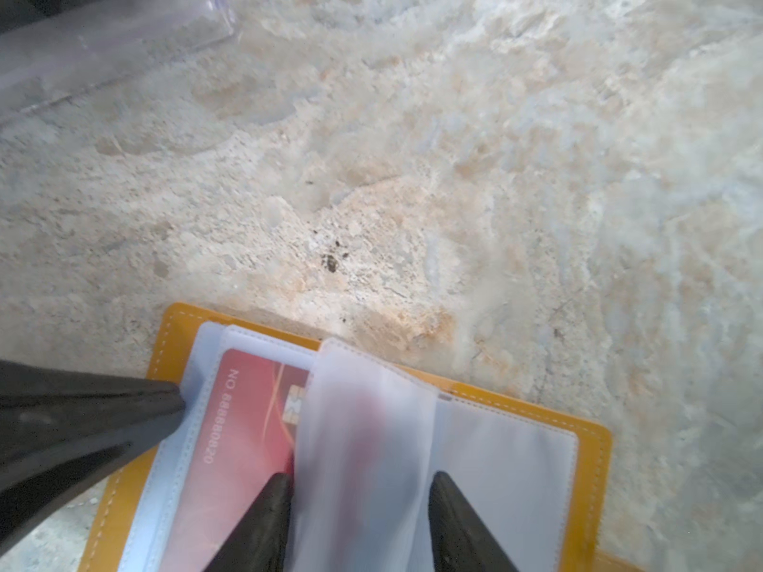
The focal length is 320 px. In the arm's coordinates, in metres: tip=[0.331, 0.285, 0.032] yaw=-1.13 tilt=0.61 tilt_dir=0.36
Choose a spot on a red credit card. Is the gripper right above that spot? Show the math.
Red credit card: pixel (245, 430)
Spot straight below the gripper: (348, 471)
Offset right in the picture ~ -0.034 m
Offset up in the picture ~ 0.015 m
Picture right, in the arm's axes = (cos(yaw), sin(yaw)) = (cos(-1.13), sin(-1.13)) = (0.427, -0.904)
Picture up, in the arm's axes = (-sin(yaw), cos(yaw)) = (0.904, 0.427)
Move = offset right * picture right + offset up * picture up = -0.034 * (0.427, -0.904) + 0.015 * (0.904, 0.427) = (-0.001, 0.037) m
Goal = tip + move = (0.331, 0.285) + (-0.001, 0.037) = (0.330, 0.322) m
Distance to move = sqrt((-0.001)**2 + 0.037**2) = 0.037 m
Lined up (within 0.02 m)? 0.037 >= 0.02, so no
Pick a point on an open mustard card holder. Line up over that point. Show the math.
Open mustard card holder: pixel (599, 446)
Spot straight below the gripper: (348, 471)
Offset right in the picture ~ 0.092 m
Offset up in the picture ~ 0.006 m
Picture right, in the arm's axes = (cos(yaw), sin(yaw)) = (cos(-1.13), sin(-1.13)) = (0.427, -0.904)
Picture up, in the arm's axes = (-sin(yaw), cos(yaw)) = (0.904, 0.427)
Move = offset right * picture right + offset up * picture up = 0.092 * (0.427, -0.904) + 0.006 * (0.904, 0.427) = (0.045, -0.081) m
Goal = tip + move = (0.331, 0.285) + (0.045, -0.081) = (0.376, 0.204) m
Distance to move = sqrt(0.045**2 + (-0.081)**2) = 0.093 m
Lined up before moving (within 0.02 m)? 0.093 >= 0.02, so no
